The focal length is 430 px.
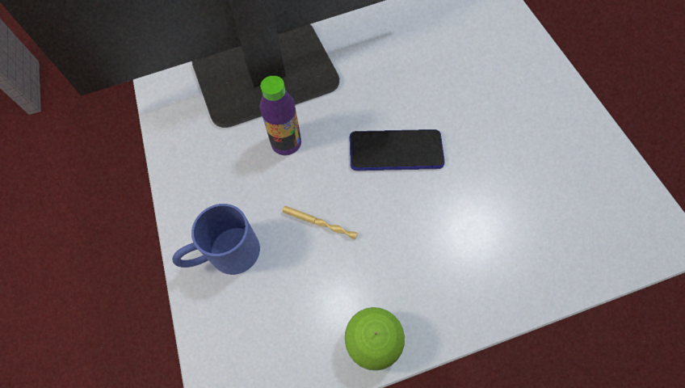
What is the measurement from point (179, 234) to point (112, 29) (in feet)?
0.927

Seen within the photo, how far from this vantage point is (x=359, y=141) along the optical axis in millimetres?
665

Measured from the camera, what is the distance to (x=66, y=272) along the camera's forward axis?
1.469m

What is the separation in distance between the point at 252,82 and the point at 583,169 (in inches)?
20.92

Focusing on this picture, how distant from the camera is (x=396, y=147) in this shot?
0.660m

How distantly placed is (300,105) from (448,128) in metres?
0.240

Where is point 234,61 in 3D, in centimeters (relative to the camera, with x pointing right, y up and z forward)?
(-18.3, 22.6, 73.9)

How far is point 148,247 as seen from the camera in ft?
4.933

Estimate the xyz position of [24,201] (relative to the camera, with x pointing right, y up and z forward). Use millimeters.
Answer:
(-1163, -28, 1590)

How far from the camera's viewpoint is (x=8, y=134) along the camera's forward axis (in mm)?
1723

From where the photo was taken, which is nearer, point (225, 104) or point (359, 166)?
point (359, 166)

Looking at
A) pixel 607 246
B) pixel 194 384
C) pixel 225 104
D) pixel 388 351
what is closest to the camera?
pixel 388 351

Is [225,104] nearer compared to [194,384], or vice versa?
[194,384]

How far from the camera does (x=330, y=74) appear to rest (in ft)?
2.370

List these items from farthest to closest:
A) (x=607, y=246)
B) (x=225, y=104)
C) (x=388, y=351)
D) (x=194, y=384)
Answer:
(x=225, y=104) → (x=607, y=246) → (x=194, y=384) → (x=388, y=351)

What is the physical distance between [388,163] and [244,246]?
0.812 ft

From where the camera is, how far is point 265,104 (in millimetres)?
574

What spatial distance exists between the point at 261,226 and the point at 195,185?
124 mm

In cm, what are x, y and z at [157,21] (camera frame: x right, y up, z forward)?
(-24.5, 22.9, 57.7)

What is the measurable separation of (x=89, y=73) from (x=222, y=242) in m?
0.298

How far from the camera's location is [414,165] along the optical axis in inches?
25.41

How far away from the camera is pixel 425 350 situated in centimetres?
53.8

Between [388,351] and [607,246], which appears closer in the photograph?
[388,351]
